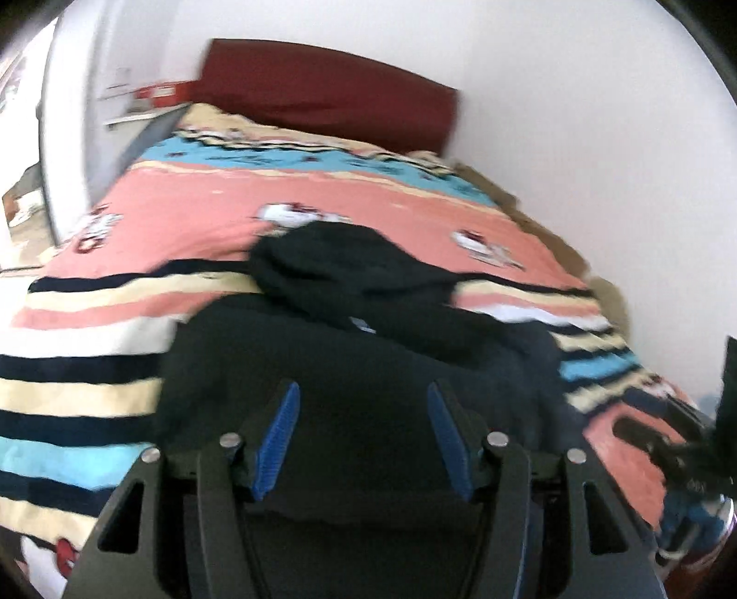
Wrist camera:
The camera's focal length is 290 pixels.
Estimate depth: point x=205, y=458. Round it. Around 6 cm.
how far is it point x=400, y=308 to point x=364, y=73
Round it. Looks like 141 cm.
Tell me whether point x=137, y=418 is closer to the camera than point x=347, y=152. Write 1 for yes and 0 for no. 1
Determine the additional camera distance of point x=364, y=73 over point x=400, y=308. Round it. 73 cm farther.
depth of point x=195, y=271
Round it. Estimated at 37 cm.
